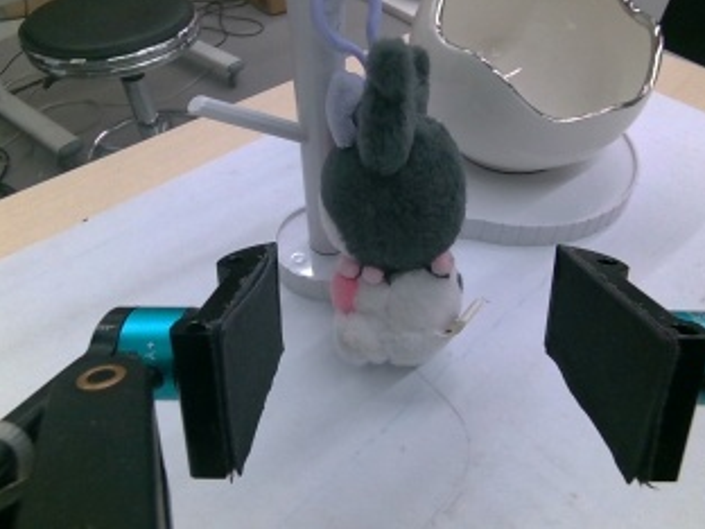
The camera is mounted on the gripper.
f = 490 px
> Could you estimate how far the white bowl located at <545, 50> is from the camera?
approx. 12.2in
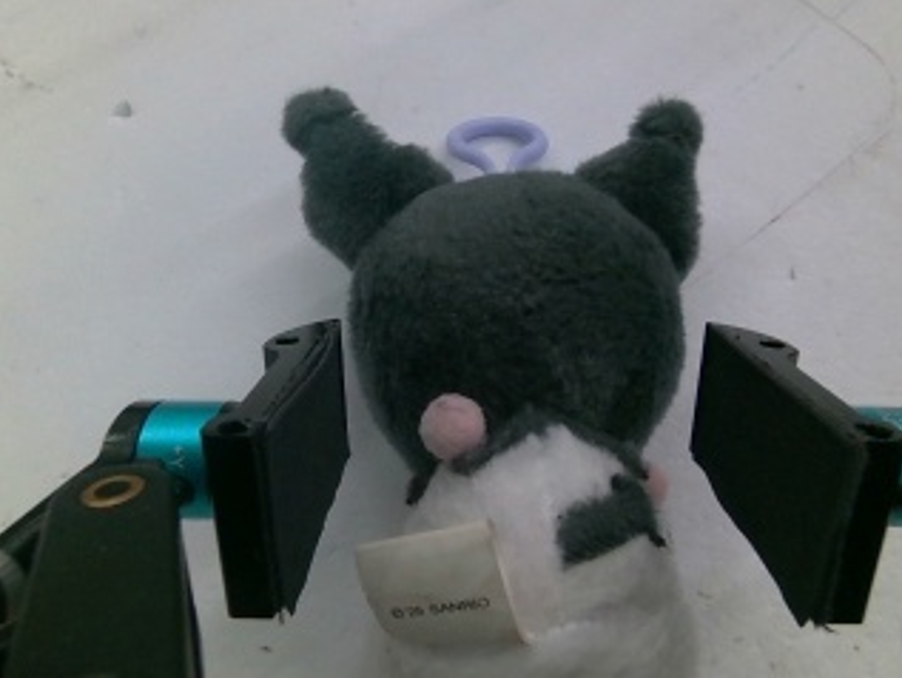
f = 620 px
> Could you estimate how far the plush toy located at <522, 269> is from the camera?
approx. 4.0in
